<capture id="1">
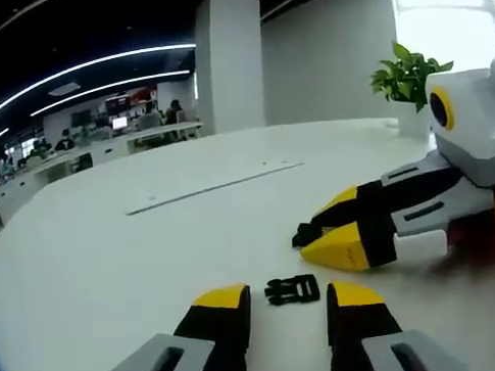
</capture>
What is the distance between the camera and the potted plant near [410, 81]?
0.509 m.
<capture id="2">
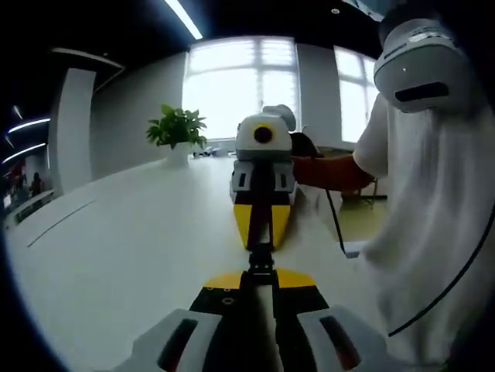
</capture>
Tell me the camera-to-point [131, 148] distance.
It's 2.222 m away.
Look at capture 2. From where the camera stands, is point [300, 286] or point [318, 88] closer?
Closer: point [300, 286]
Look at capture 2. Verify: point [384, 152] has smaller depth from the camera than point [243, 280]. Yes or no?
No
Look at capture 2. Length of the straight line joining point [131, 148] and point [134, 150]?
Best guess: 0.096 m.
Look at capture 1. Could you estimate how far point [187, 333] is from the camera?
I'd say 0.064 m.
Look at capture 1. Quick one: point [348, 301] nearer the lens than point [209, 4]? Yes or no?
Yes
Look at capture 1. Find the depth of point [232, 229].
Roughly 0.205 m.
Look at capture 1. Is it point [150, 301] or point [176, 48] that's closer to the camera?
Point [150, 301] is closer to the camera.
